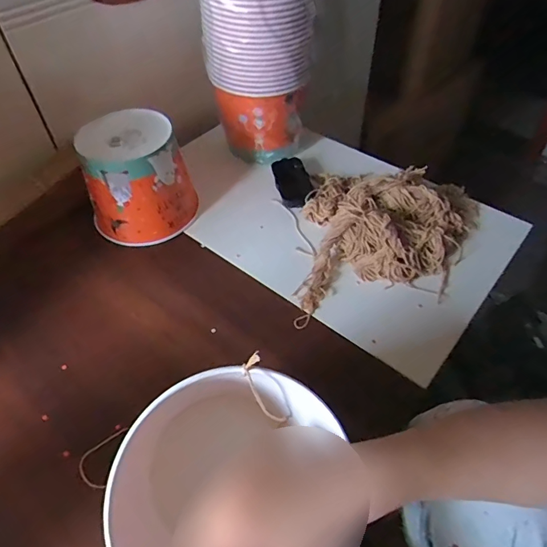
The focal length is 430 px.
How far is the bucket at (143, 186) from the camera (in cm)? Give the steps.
Opposite edges: (119, 110), (155, 244)
Physical size ≈ 19.8 cm
Size in pixels = √((155 − 119)² + (244 − 110)²) = 139 px
Depth = focal length × physical size / size in pixels = 430 × 19.8 / 139 = 61.3 cm
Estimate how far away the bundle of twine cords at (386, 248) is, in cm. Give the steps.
Opposite edges: (302, 212), (479, 212)
Physical size ≈ 24.0 cm
Size in pixels = 479 − 302 = 177 px
Depth = focal length × physical size / size in pixels = 430 × 24.0 / 177 = 58.3 cm
